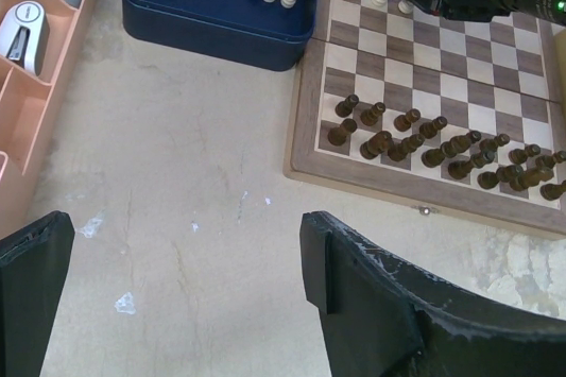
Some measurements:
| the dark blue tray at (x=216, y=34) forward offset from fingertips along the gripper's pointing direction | 28 centimetres |
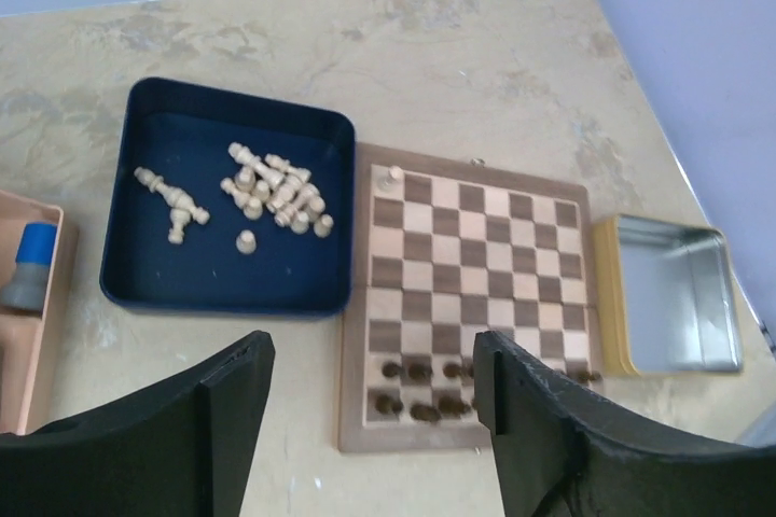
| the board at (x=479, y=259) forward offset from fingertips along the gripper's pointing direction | 24 centimetres |
